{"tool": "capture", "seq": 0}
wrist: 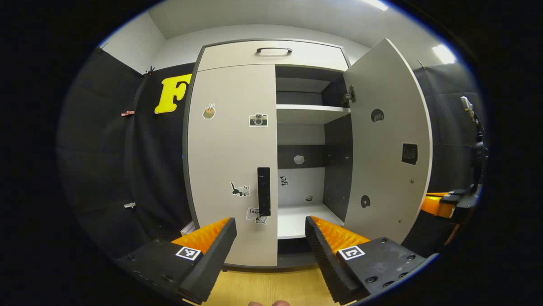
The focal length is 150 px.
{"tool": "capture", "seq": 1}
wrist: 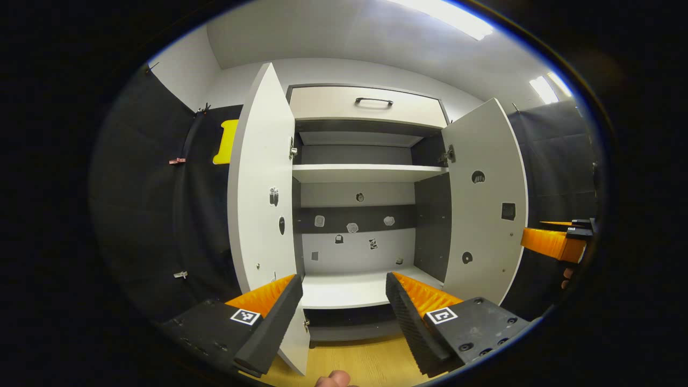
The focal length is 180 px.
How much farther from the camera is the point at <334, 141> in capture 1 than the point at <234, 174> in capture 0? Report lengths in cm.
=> 29.5 centimetres
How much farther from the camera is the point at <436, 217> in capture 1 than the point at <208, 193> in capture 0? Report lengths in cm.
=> 19.7 centimetres
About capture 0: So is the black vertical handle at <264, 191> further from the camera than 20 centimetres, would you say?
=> Yes
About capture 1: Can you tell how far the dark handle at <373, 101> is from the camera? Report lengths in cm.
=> Around 46.3 centimetres
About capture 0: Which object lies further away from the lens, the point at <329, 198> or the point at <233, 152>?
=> The point at <329, 198>
